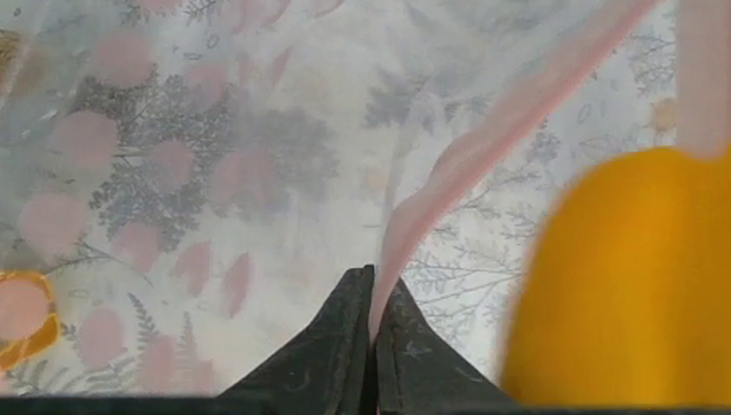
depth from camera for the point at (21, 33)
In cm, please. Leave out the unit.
32.1
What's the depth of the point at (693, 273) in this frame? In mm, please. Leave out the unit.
104
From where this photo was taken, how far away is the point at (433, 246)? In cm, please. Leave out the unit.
37.5
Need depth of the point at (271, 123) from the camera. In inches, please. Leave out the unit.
13.8
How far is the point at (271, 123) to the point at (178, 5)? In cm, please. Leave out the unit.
7.2
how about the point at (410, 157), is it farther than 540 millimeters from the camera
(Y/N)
N
